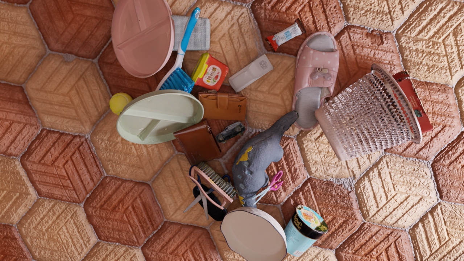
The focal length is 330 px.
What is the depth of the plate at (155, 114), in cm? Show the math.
Edges: (116, 128), (203, 106)
Actual size across the view ≈ 23.6 cm
Size in pixels = √((203 - 116)² + (128 - 106)²) = 90 px
Distance = focal length × actual size / size in pixels = 330 × 23.6 / 90 = 86.5 cm
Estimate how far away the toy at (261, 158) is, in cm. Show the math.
Edges: (292, 110), (243, 206)
Actual size across the view ≈ 30.5 cm
Size in pixels = √((292 - 243)² + (206 - 110)²) = 108 px
Distance = focal length × actual size / size in pixels = 330 × 30.5 / 108 = 93.2 cm
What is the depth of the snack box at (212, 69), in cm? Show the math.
Edges: (211, 55), (195, 85)
Actual size across the view ≈ 9.2 cm
Size in pixels = √((211 - 195)² + (85 - 55)²) = 34 px
Distance = focal length × actual size / size in pixels = 330 × 9.2 / 34 = 89.3 cm
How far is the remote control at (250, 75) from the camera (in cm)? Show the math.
Edges: (231, 86), (269, 60)
Actual size across the view ≈ 12.8 cm
Size in pixels = √((269 - 231)² + (86 - 60)²) = 46 px
Distance = focal length × actual size / size in pixels = 330 × 12.8 / 46 = 91.8 cm
